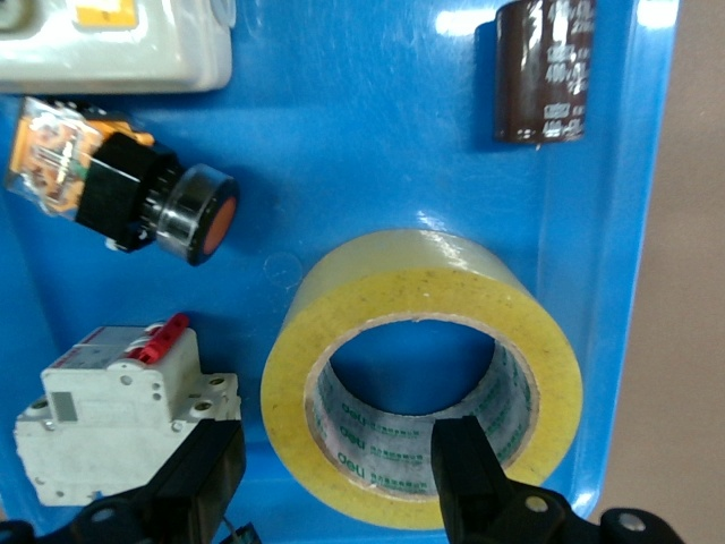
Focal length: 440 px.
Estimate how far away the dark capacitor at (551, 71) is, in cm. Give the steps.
Actual size ≈ 2.8 cm
Edges: (497, 71), (590, 72)
Size in the image = √((590 − 497)² + (72 − 71)²) = 93 px
Distance = focal length × actual size / size in the image = 440 × 2.8 / 93 = 13.2 cm
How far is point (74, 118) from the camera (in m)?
0.137
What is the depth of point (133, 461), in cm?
17.1
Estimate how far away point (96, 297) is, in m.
0.184
